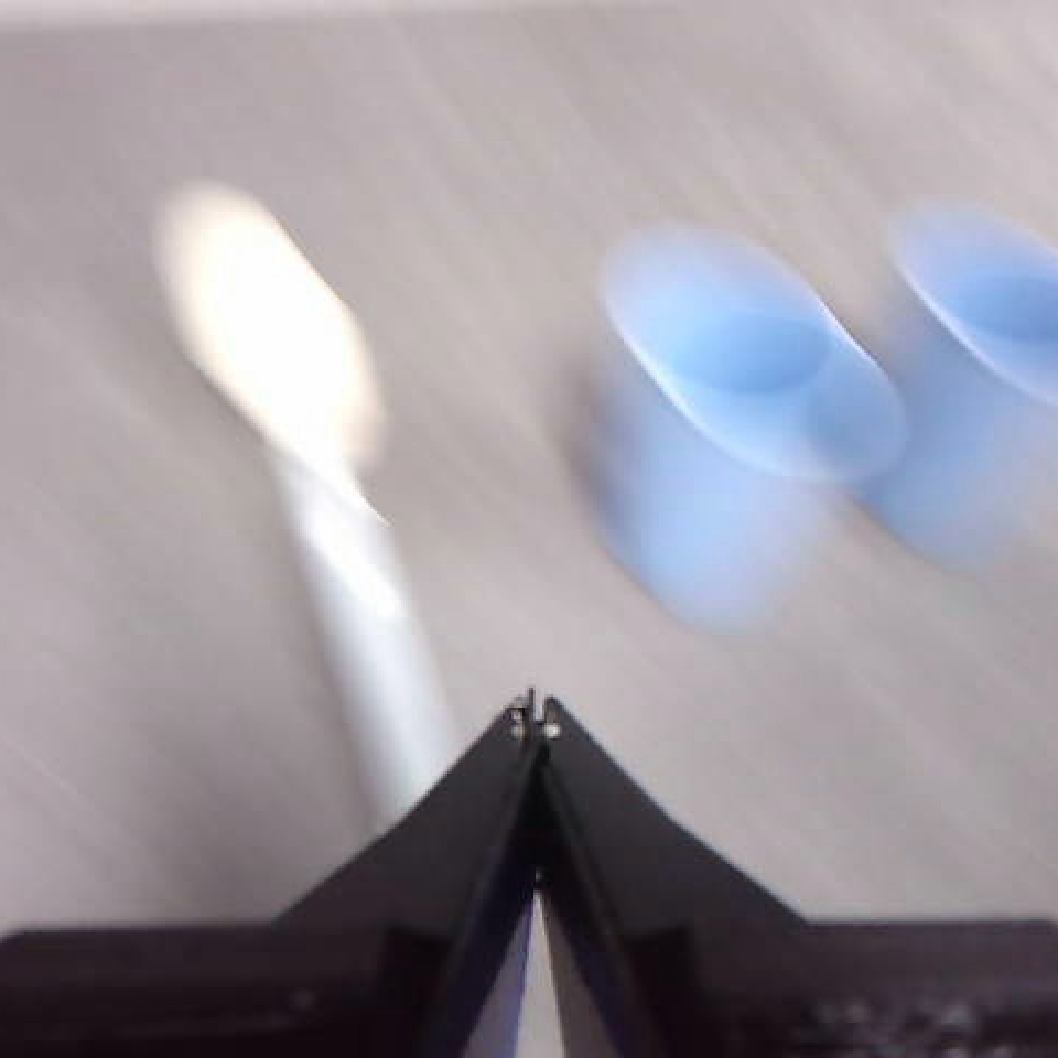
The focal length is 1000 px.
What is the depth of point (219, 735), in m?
0.344
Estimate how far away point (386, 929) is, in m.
0.058
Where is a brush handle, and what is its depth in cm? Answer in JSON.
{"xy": [397, 717], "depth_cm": 34.2}
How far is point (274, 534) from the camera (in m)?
0.402
